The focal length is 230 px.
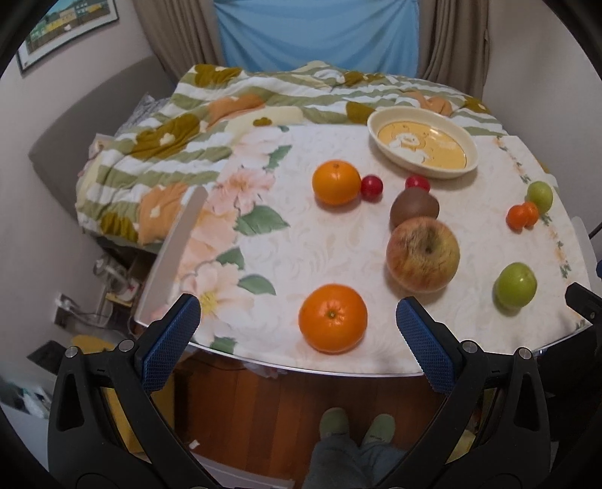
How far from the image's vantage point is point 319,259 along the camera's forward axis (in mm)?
244

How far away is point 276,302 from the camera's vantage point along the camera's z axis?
0.221 meters

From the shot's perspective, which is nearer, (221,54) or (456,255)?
(456,255)

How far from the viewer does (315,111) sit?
2.443 ft

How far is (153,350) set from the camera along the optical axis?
0.062 metres

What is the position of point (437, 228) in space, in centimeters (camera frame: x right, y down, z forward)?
(12.0, -0.1, 17.7)

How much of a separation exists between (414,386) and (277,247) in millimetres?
873

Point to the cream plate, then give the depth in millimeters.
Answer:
[379,123], 362 millimeters

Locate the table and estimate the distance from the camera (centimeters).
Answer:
(324, 240), 25.7 centimeters

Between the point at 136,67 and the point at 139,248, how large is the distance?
116.6 cm

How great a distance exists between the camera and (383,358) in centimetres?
17.3

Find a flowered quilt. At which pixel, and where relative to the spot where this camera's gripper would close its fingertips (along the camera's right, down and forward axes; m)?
(158,151), offset (-0.564, -0.349, 0.631)

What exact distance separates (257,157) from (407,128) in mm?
278

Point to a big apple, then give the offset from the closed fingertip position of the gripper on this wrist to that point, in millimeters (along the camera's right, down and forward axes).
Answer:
[423,254], offset (103, -14, 43)

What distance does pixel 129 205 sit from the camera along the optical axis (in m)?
0.656

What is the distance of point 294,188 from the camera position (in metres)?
0.310

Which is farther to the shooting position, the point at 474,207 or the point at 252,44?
the point at 252,44

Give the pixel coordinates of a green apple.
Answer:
(515,285)

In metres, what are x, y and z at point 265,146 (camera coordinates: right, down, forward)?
(-0.058, -0.143, 0.380)

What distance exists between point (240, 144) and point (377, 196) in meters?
0.262

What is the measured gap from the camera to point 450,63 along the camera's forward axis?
933mm

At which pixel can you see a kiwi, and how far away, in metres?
(413, 207), 0.226 metres

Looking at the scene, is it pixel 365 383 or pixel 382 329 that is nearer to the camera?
pixel 382 329
